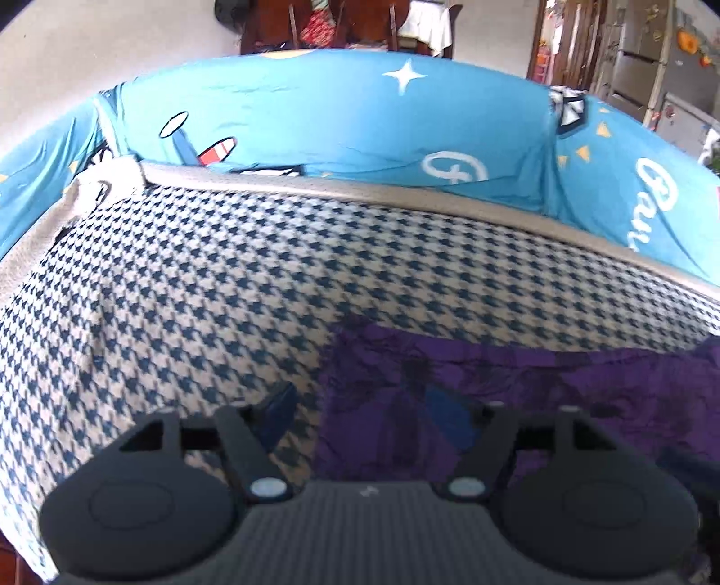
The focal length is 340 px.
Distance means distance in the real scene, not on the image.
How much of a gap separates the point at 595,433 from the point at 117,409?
0.980 feet

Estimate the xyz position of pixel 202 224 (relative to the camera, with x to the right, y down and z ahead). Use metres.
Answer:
(-0.194, -0.101, 0.353)

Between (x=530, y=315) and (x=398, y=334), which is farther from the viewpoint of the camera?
(x=530, y=315)

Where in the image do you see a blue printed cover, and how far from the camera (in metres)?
(338, 117), 0.371 metres

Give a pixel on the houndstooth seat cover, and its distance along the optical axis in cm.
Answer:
(225, 279), 30.1 cm

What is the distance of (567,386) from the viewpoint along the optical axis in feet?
0.704

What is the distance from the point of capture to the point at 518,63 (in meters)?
2.794

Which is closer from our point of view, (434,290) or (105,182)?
(434,290)

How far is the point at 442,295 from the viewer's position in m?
0.298

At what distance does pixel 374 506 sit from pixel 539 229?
0.394 m

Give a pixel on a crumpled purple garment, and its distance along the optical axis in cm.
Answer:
(563, 387), 21.5 cm

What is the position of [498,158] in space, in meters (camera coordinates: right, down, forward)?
(0.158, -0.183, 0.353)

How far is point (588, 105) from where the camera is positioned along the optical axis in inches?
11.69

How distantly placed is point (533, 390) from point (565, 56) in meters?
4.981

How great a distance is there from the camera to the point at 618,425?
199 mm

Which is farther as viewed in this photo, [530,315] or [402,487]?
[530,315]

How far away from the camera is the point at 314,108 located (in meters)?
0.368

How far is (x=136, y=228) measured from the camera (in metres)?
0.344

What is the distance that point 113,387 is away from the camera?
0.217 metres

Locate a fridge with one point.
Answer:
(653, 77)

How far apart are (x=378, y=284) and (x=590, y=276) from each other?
24.5cm
